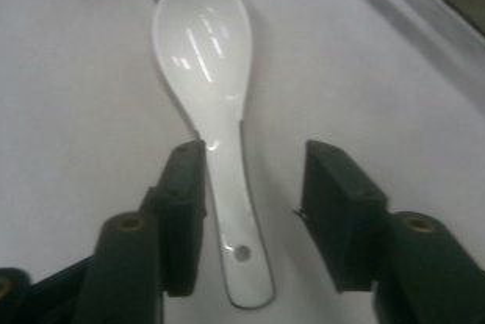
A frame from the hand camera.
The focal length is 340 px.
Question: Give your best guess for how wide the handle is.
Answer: 15 millimetres

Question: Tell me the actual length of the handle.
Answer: 71 millimetres

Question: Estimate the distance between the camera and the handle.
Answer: 130 millimetres

